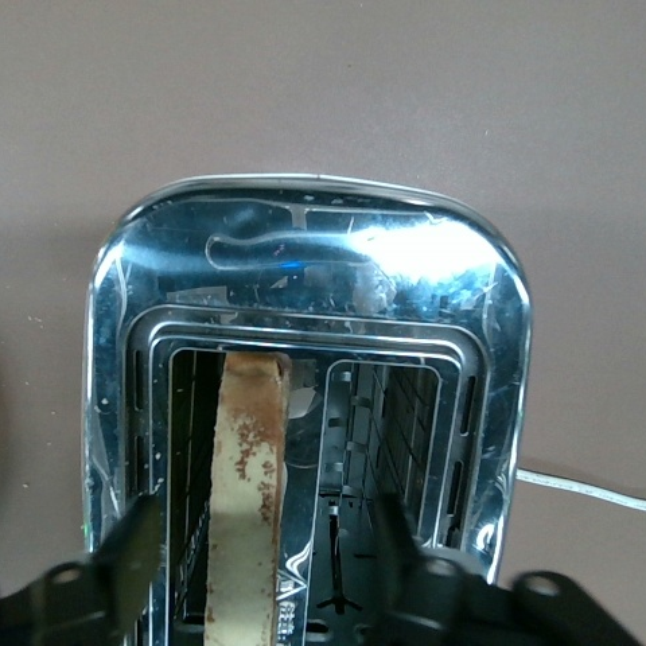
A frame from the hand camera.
Gripper-to-toast at (245, 473) alignment offset, please.
Answer:
0.4 centimetres left, then 2.3 centimetres up
